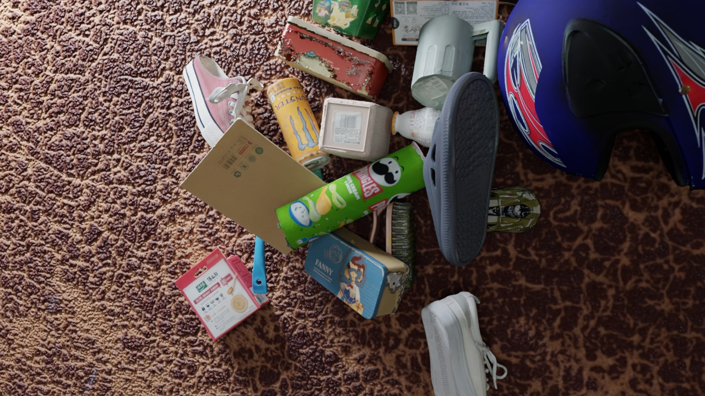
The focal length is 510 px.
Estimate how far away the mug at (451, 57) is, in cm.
71.0
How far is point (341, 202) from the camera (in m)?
0.72
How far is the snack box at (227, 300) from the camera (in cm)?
88.2
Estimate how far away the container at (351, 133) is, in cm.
76.7
